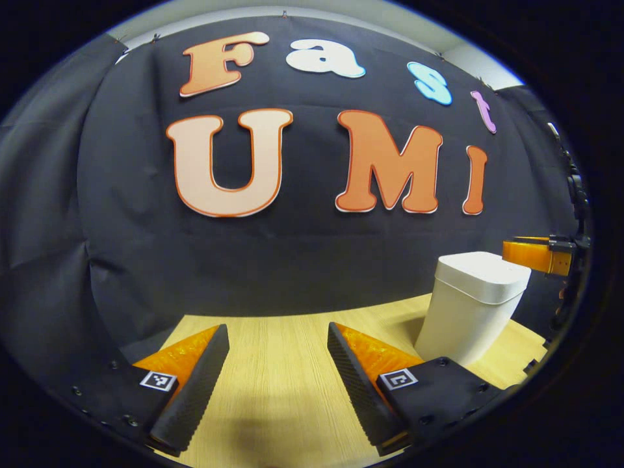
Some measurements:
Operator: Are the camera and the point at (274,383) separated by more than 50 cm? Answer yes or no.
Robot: no
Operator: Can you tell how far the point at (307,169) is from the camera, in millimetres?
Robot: 455 mm
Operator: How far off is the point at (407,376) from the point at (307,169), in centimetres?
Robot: 45.9 cm
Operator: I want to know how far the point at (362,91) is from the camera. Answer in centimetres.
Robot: 41.6 cm
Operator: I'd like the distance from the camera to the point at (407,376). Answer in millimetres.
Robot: 67 mm
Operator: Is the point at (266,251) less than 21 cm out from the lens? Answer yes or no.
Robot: no
